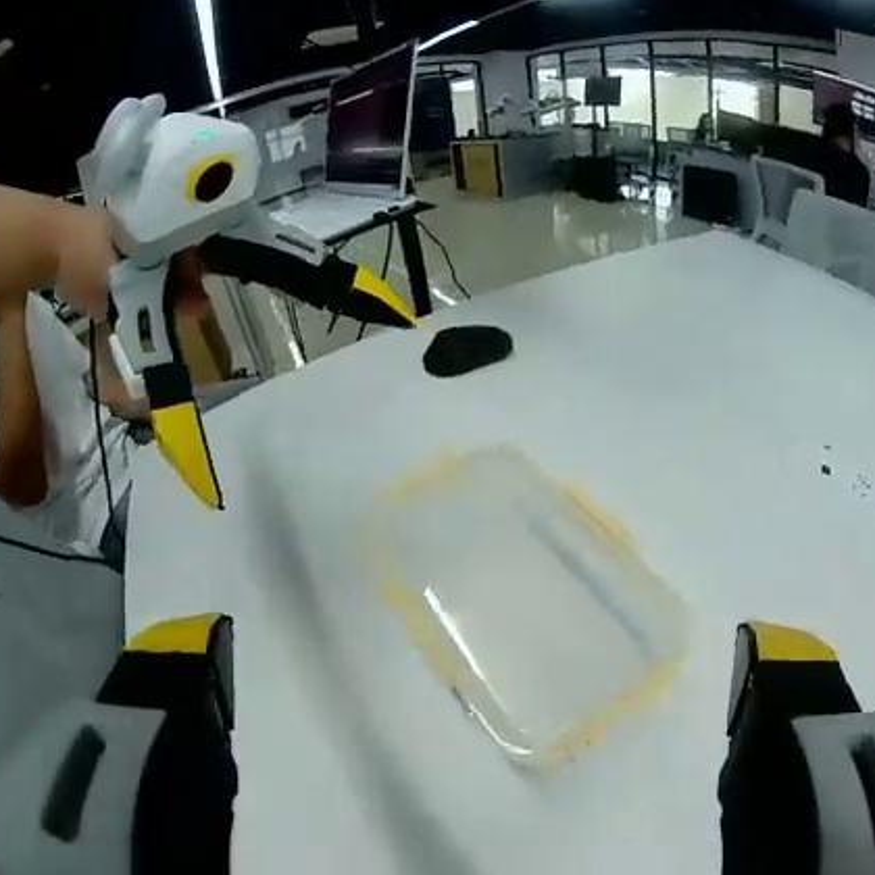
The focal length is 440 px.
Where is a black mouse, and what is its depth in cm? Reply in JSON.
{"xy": [461, 348], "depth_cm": 47.8}
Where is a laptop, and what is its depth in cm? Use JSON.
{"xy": [369, 119], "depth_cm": 58.2}
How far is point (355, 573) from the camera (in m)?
0.29
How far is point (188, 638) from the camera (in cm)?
7.6
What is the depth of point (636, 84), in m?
3.61
